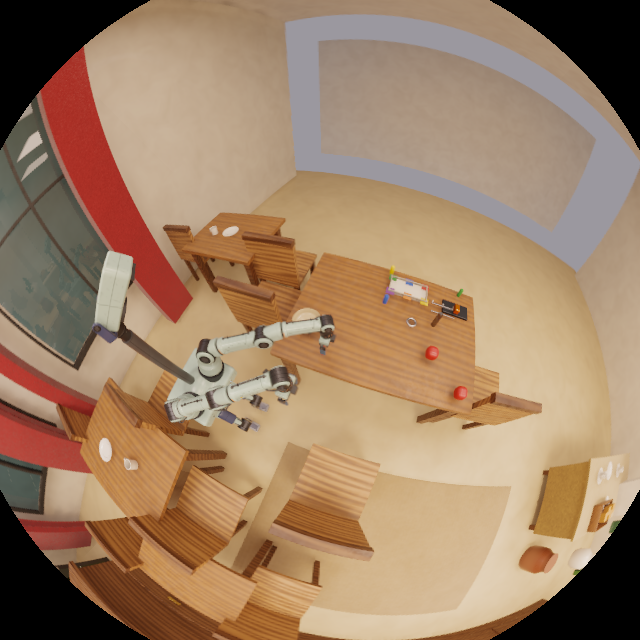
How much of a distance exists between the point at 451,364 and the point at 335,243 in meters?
2.291

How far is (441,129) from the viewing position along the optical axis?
11.965ft

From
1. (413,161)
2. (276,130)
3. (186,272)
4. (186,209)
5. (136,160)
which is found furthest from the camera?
(413,161)

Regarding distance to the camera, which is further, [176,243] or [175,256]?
[175,256]

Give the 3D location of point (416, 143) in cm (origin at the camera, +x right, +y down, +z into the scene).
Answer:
(274.1, -501.3, 433.4)

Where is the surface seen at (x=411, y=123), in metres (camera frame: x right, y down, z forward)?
(2.512, -5.395, 3.877)

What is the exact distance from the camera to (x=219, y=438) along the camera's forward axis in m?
1.620

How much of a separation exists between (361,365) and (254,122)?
156.56 inches

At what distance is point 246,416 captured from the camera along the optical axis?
1.742m

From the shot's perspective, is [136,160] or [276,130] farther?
[276,130]

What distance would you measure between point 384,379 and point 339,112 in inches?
278.49

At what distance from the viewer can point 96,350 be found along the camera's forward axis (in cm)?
145.5

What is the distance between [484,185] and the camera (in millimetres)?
4335

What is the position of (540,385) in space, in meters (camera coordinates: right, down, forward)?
(2.816, 0.837, 1.669)

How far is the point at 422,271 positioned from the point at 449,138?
197.24 inches

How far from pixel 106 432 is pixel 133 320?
58.06 inches

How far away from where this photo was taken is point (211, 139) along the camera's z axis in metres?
1.961

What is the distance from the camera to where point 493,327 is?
215.0 cm

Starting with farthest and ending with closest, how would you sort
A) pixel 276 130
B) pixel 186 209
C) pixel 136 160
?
pixel 276 130 > pixel 186 209 > pixel 136 160

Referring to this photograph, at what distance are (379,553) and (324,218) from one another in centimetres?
429.7

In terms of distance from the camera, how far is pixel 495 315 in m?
2.243

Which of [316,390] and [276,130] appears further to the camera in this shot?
[276,130]

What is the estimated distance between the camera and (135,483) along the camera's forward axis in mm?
744
